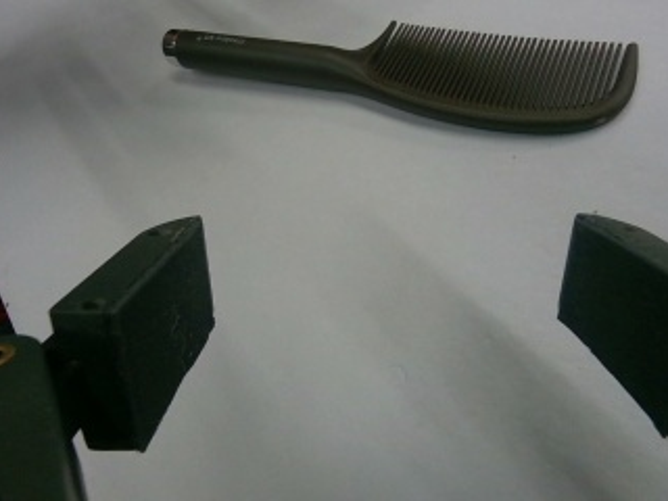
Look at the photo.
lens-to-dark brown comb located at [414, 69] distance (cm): 19.3
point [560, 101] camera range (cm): 16.4
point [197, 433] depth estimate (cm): 15.0
